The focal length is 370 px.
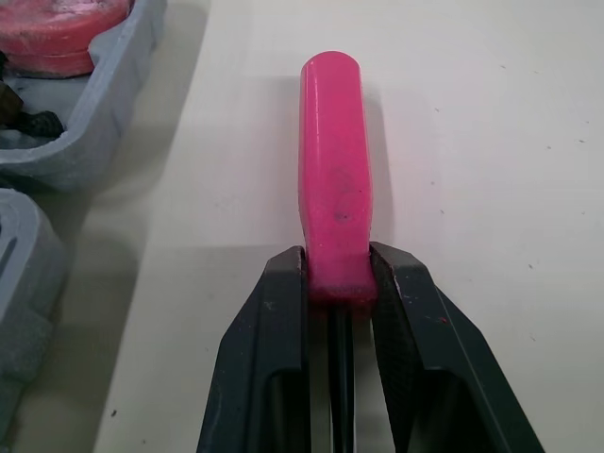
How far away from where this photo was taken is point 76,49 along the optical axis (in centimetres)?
12.5

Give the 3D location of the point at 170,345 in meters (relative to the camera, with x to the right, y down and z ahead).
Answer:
(-0.032, 0.029, 0.091)

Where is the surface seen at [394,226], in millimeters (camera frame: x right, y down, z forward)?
(29, 0, 114)

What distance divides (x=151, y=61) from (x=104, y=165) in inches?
2.33

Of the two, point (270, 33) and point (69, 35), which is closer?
point (69, 35)

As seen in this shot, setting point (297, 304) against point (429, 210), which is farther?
point (429, 210)

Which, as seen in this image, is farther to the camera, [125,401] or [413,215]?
[413,215]

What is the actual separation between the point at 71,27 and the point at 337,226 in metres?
0.110

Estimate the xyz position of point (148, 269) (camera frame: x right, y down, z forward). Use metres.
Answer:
(-0.041, 0.011, 0.101)

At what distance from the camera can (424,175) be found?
0.404 ft

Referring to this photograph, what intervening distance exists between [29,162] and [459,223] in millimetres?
117

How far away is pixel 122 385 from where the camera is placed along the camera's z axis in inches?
3.38

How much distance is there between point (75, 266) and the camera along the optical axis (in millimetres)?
100

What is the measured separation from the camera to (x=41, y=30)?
0.118 metres

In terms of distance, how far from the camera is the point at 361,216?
0.092m

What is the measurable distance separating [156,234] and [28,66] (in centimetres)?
7.9

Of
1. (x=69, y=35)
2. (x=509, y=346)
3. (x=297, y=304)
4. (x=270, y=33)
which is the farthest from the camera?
(x=270, y=33)

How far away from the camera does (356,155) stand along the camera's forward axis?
0.100 m

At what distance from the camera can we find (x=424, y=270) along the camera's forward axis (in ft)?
0.242

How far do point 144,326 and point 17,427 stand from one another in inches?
1.23

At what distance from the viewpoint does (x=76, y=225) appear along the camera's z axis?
0.106m

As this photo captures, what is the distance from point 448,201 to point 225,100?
0.087 metres

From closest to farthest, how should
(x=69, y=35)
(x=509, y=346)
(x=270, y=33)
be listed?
(x=509, y=346), (x=69, y=35), (x=270, y=33)
